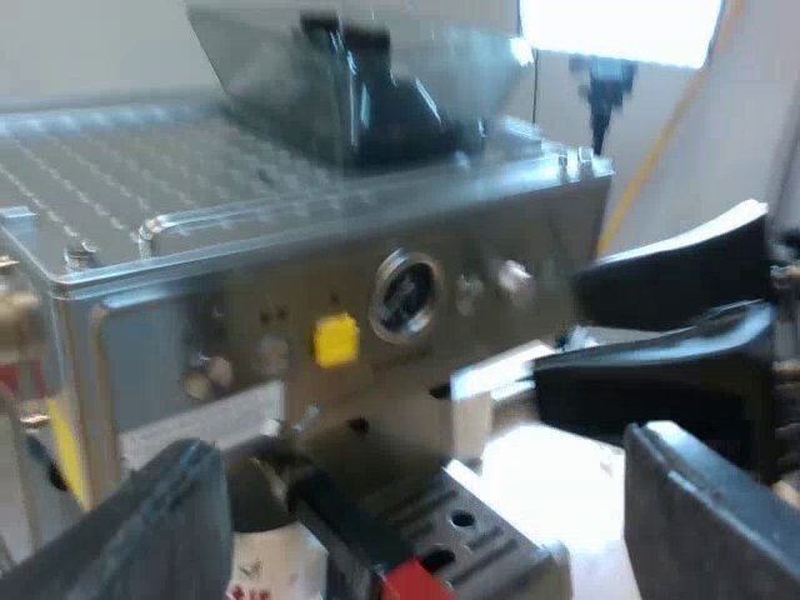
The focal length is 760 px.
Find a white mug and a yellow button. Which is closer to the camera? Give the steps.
White mug: pixel (256, 556), depth: about 40.4 cm
Yellow button: pixel (335, 339), depth: about 33.1 cm
Compare the depths: 33.1 < 40.4
Closer to the camera: yellow button
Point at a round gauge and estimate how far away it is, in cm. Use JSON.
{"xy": [406, 296], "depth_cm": 35.8}
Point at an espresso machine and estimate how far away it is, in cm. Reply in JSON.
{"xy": [188, 200], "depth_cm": 32.9}
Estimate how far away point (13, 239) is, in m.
0.280
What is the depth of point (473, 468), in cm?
70.4
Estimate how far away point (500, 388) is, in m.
0.781
